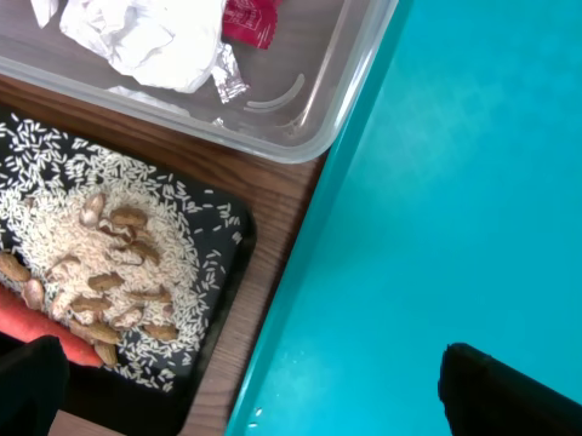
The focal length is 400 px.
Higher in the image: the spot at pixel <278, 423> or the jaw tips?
The jaw tips.
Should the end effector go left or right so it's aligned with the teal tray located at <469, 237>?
Right.
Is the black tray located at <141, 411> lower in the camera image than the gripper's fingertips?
Yes.
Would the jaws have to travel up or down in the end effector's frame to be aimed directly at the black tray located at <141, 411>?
Down.
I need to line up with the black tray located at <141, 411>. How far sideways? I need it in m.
Left 0.085 meters.
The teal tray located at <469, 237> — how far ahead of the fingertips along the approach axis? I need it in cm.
15.8 centimeters.
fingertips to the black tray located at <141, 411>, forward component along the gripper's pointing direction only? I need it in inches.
5.1 inches.
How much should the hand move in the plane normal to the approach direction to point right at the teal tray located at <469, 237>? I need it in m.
Right 0.143 meters / down 0.053 meters.
